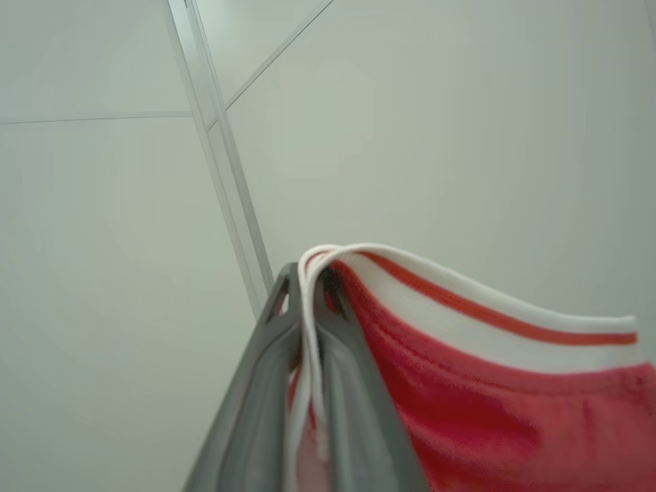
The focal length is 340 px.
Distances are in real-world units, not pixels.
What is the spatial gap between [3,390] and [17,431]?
0.075 metres

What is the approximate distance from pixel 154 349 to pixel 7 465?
0.956 ft

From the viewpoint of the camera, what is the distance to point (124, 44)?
649mm

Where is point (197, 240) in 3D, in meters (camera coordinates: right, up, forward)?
(-0.285, 0.011, 0.719)

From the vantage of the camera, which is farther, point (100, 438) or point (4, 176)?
point (100, 438)

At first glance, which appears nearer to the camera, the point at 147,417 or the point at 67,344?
the point at 67,344

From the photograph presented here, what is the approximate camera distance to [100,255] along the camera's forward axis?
0.605m

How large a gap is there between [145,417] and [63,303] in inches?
10.73

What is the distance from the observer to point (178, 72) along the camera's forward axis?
710 millimetres

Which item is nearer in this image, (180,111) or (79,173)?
(79,173)

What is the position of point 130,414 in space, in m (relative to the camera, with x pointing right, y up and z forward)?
(-0.383, -0.330, 0.618)

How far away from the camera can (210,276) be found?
2.398 ft

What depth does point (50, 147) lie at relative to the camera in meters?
0.567

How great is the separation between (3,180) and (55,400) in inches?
15.73

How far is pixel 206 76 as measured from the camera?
0.724 metres

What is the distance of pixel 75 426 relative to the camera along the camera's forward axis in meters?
0.560

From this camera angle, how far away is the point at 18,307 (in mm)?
526

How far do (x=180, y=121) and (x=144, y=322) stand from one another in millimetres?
434

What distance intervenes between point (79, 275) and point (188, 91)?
44.8 centimetres

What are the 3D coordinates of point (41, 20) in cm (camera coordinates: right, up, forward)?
(-53.7, 42.7, 56.2)

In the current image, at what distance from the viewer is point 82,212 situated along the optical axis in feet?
1.947
